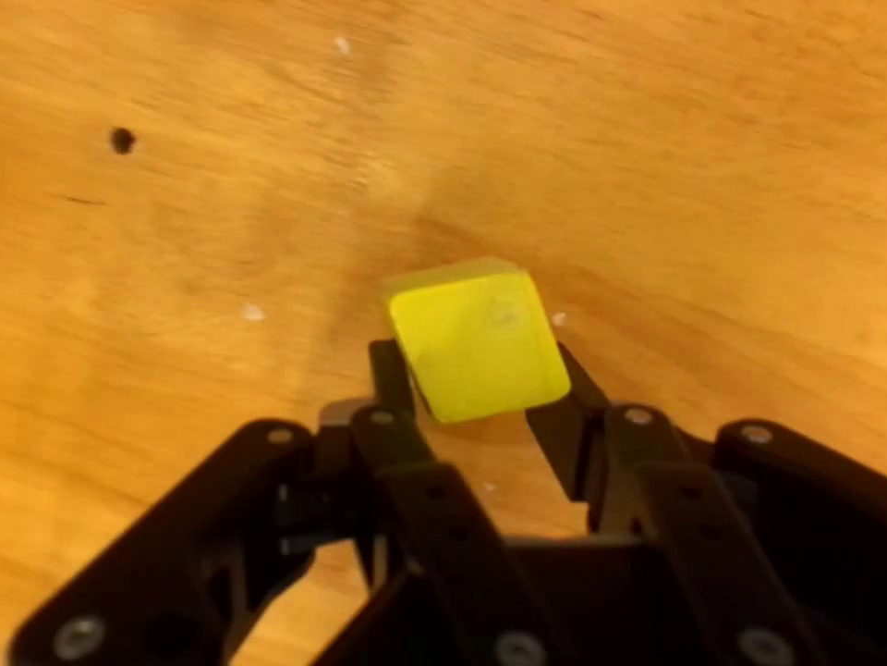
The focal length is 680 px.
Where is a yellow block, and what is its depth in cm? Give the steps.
Pixel: (474, 336)
Opposite edges: (407, 359), (545, 318)
Span in pixels = √((545 - 407)² + (359 - 318)²) = 144 px
True span ≈ 3.0 cm
Depth = focal length · true span / span in pixels = 680 · 3.0 / 144 = 14.2 cm
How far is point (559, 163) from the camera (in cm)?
23.1
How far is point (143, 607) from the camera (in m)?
0.081
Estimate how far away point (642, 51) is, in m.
0.221
